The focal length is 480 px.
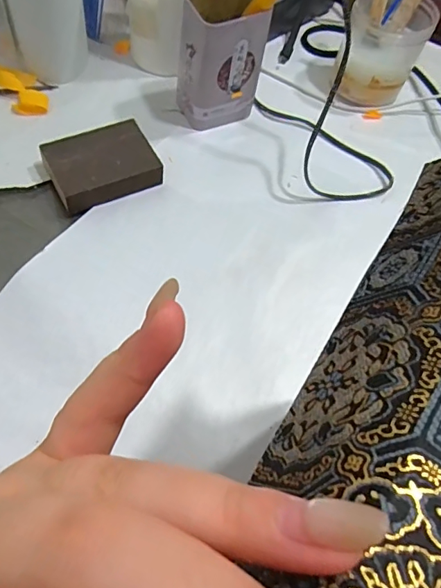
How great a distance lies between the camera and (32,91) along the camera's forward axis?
501 millimetres

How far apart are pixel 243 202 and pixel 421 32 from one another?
0.252 m

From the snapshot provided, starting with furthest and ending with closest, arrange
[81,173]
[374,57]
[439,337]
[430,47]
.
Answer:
[430,47] > [374,57] > [81,173] > [439,337]

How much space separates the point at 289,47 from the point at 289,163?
0.609ft

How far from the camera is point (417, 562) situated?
9.5 centimetres

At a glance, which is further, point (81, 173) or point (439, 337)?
point (81, 173)

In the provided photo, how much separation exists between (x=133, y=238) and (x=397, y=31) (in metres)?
0.353

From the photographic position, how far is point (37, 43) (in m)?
0.498

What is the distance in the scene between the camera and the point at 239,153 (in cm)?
50.7

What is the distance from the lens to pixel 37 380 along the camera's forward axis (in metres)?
0.356

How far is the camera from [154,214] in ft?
1.489

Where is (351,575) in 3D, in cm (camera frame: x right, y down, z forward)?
(2.5, 5.4, 9.2)

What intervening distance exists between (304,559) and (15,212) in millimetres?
433

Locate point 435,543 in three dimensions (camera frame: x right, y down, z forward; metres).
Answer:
(0.042, 0.049, 0.097)

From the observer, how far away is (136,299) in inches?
15.93

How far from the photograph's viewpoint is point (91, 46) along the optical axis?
1.832ft

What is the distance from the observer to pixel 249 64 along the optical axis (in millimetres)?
476

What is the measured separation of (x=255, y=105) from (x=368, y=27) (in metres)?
0.139

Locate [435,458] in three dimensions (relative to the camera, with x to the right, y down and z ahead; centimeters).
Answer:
(4.5, 3.5, 10.5)

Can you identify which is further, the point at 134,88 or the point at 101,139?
the point at 134,88

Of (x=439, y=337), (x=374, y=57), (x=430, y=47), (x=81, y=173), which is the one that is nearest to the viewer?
(x=439, y=337)

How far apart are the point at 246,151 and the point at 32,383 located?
31.6cm
